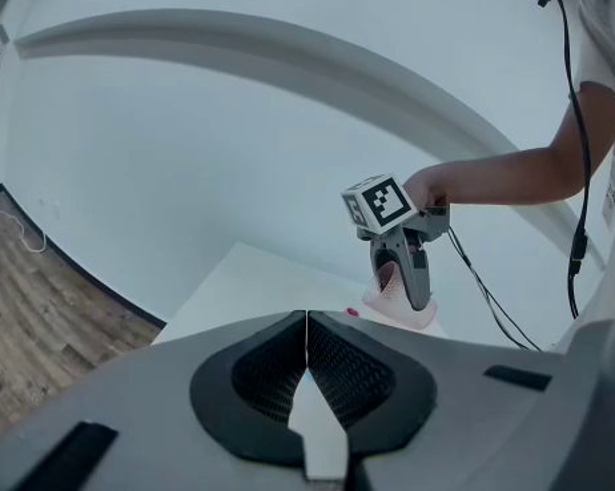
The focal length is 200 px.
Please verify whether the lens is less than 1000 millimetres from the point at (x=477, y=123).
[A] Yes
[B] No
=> A
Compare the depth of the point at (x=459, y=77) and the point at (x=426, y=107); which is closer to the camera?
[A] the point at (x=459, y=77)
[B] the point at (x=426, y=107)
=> A
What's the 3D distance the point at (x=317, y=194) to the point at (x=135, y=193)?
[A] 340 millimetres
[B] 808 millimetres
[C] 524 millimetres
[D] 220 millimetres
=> B
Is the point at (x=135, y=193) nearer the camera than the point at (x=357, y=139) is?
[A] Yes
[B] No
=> B
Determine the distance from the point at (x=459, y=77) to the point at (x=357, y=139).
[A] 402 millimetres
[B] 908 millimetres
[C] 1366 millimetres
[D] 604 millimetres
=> A
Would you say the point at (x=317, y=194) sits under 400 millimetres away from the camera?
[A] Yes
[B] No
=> B
